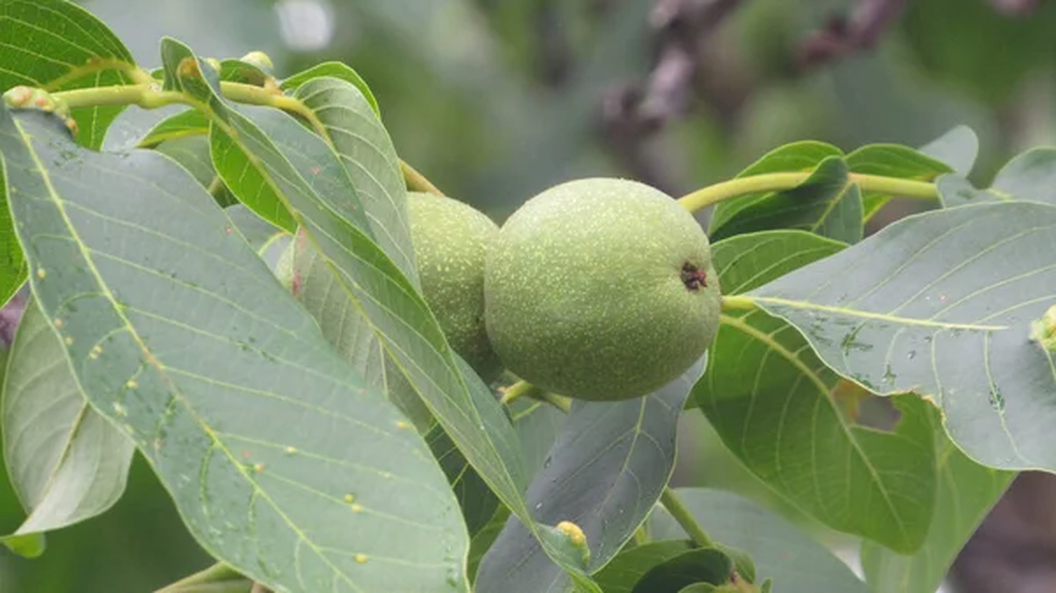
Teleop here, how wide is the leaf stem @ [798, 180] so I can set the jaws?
3 millimetres
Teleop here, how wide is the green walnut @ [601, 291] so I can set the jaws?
43 millimetres
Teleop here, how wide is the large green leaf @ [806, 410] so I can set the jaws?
39 millimetres
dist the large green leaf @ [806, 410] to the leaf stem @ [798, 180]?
50 millimetres
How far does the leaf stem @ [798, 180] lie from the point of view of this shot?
481 millimetres
